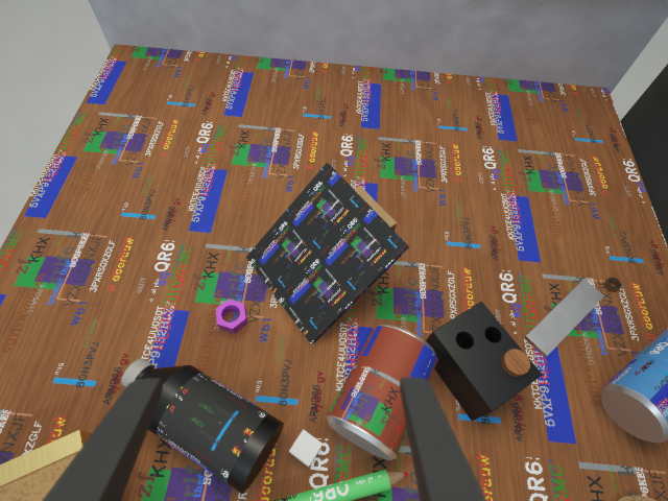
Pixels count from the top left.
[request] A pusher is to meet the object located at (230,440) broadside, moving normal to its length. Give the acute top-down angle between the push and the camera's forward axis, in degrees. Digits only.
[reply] 29
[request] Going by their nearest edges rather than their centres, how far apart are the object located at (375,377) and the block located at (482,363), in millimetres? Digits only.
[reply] 7
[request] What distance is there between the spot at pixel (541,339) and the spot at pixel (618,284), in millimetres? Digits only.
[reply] 138
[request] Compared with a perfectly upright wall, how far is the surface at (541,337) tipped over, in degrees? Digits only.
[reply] 90
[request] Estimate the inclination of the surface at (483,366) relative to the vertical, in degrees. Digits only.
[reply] 90
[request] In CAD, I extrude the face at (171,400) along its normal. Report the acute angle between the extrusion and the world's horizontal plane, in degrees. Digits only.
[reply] 86
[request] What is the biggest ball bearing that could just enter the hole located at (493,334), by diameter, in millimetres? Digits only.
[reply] 18
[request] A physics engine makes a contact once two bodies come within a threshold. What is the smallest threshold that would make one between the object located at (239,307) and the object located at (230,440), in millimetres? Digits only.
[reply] 55
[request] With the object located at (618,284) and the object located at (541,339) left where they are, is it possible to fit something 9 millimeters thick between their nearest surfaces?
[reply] yes
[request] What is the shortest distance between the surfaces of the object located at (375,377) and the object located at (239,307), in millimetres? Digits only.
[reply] 133
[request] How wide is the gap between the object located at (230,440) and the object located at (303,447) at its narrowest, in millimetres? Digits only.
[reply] 17
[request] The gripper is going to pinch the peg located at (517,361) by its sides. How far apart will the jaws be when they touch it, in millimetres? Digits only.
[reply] 25
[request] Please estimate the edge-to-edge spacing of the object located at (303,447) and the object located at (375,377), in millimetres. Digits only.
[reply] 17
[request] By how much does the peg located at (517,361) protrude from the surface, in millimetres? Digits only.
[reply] 9
